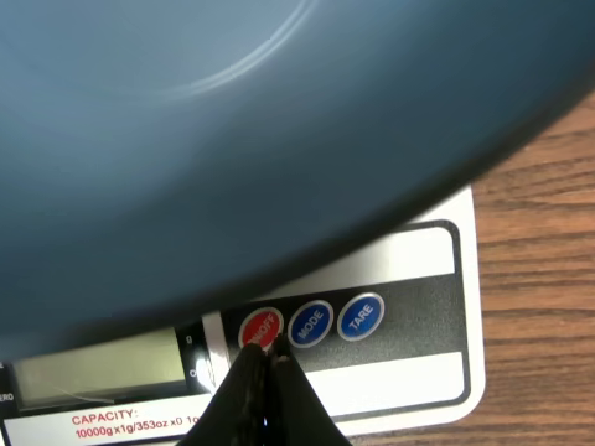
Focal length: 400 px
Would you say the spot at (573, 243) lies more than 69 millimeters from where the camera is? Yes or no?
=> yes
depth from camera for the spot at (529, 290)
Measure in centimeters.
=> 13.4
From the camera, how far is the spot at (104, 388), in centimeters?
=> 11.5
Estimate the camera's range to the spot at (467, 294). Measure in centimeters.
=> 11.5
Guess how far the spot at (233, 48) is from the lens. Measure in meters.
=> 0.112
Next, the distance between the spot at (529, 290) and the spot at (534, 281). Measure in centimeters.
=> 0.3
